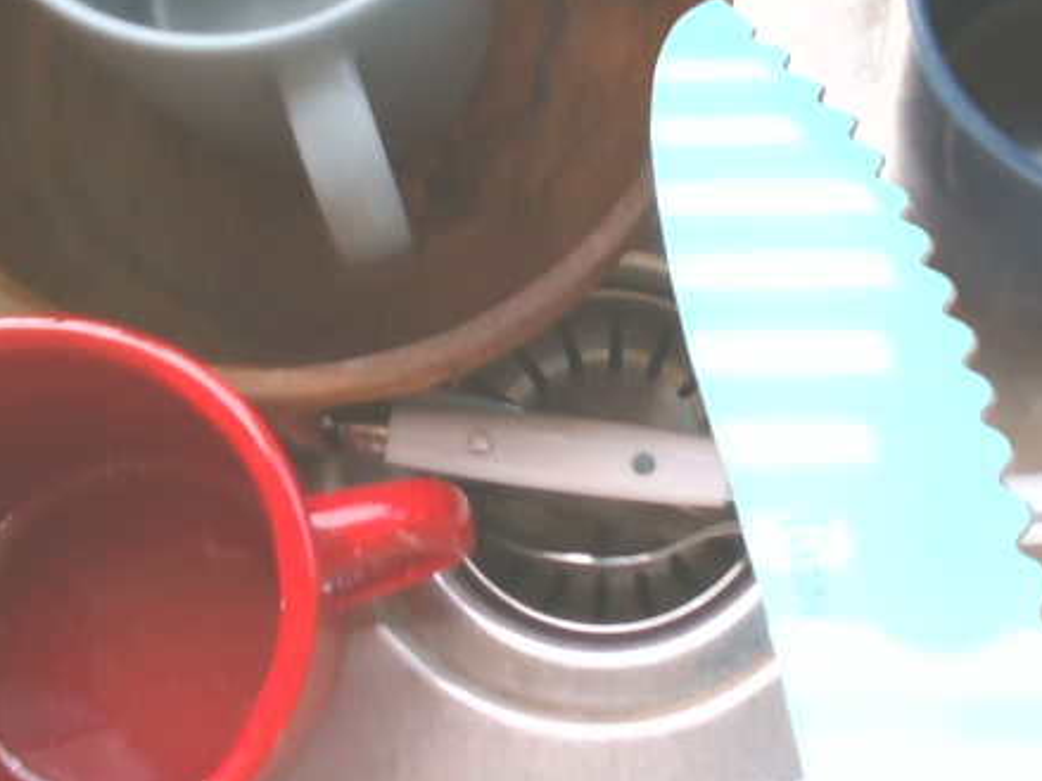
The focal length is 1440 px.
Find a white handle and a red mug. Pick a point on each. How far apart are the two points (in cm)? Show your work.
White handle: at (323, 96), depth ≈ 23.5 cm
Red mug: at (119, 589), depth ≈ 30.5 cm
Gap in the image plane ≈ 10.8 cm
Depth gap = 30.5 - 23.5 = 7.0 cm
Straight-line distance = √(gap in the image plane² + depth gap²) = √(10.8² + 7.0²) = 12.9 cm
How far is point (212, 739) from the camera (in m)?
0.299
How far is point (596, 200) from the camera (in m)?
0.301
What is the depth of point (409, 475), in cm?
31.0
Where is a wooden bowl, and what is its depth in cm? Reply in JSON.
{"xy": [39, 191], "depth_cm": 29.7}
